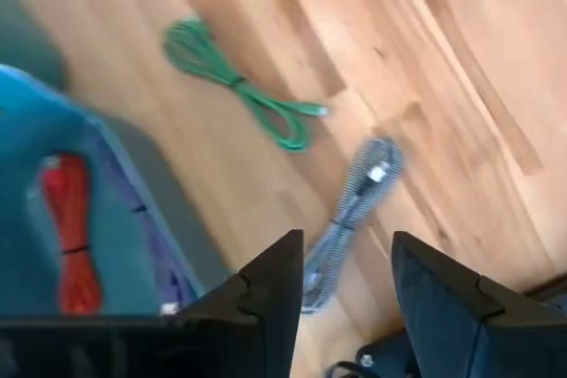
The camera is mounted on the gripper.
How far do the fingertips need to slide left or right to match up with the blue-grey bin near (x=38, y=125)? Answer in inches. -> left by 9.8 in
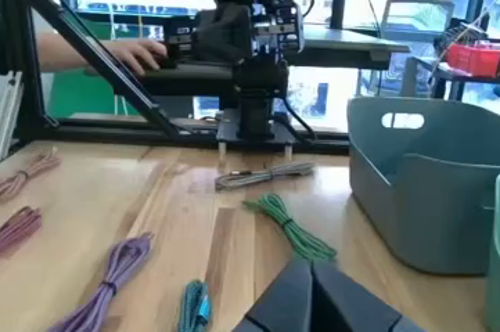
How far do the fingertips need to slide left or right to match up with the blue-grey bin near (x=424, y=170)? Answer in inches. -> right by 4.8 in
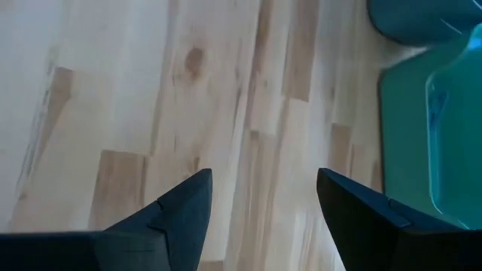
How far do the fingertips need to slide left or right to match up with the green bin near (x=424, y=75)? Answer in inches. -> right by 8.6 in
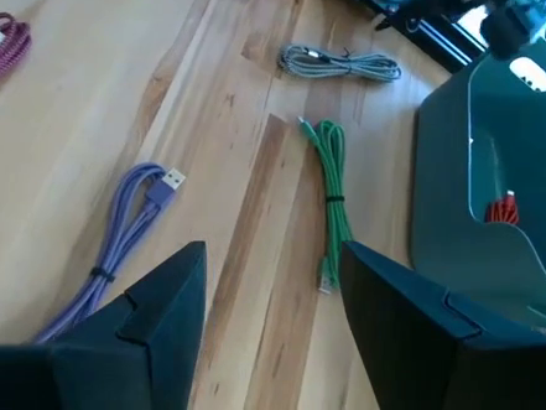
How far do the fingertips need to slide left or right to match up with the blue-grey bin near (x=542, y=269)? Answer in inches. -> right by 7.8 in
